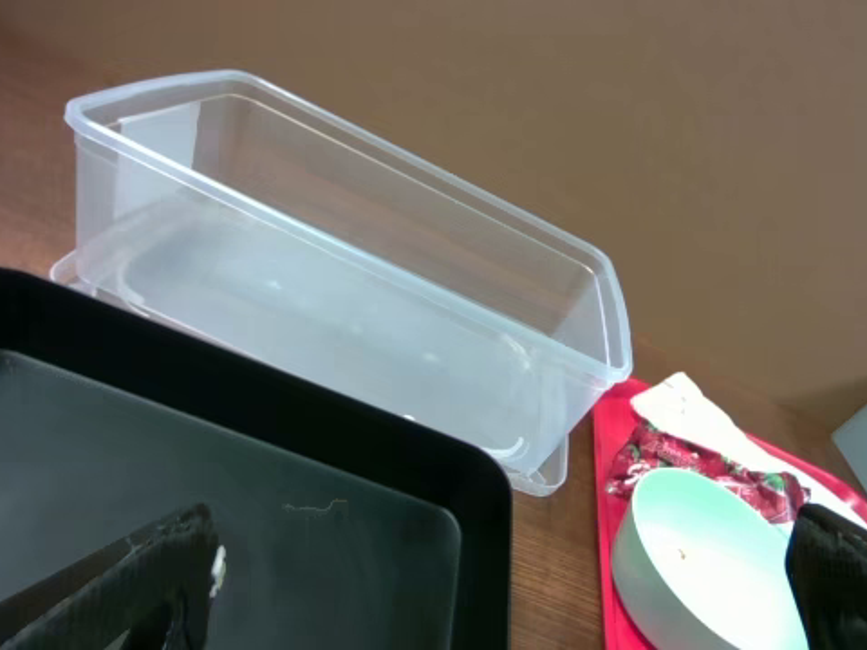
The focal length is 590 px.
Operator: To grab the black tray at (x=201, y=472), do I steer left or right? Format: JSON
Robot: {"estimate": "left"}
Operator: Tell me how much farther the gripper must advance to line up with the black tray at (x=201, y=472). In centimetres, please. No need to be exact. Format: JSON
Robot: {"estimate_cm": 14}
